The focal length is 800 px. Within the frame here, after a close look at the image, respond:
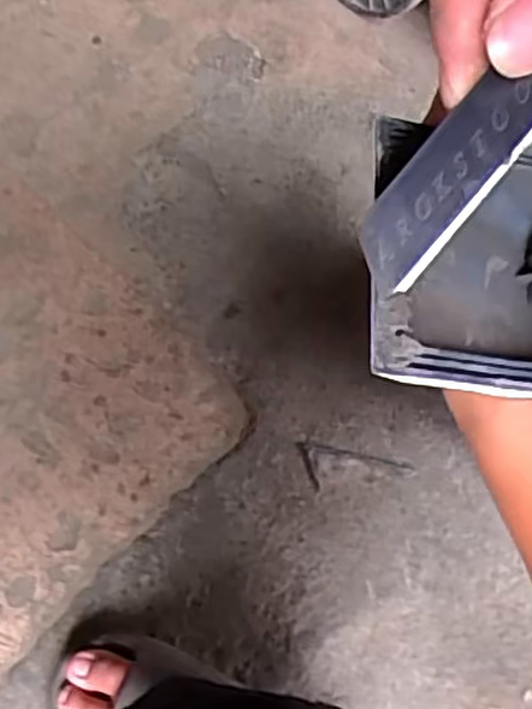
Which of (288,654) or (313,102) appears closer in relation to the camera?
(288,654)

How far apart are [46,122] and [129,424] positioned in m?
0.362

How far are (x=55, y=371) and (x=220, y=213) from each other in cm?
23.7

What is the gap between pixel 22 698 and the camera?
0.680m

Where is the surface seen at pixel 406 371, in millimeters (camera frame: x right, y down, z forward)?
(30, 4, 172)

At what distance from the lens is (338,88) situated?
3.058ft

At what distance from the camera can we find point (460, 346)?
0.181m

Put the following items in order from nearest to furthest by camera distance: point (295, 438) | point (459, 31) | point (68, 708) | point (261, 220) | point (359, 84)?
point (459, 31) < point (68, 708) < point (295, 438) < point (261, 220) < point (359, 84)

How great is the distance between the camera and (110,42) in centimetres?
93.8

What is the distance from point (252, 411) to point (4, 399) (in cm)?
23.2

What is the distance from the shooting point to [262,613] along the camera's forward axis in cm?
70.3

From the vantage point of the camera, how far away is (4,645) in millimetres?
693

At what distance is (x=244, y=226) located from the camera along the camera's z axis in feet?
2.782

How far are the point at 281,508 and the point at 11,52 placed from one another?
2.010 feet

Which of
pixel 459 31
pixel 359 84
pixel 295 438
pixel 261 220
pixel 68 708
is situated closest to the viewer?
pixel 459 31

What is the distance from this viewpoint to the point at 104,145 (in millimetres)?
875

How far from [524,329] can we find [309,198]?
0.695 m

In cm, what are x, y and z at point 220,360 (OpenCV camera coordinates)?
(-4.4, 0.5, 78.6)

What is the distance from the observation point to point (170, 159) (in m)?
0.875

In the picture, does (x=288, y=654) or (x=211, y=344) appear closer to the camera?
(x=288, y=654)

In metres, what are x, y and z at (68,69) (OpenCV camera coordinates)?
(-0.231, -0.333, 0.927)

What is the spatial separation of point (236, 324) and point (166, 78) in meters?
0.328
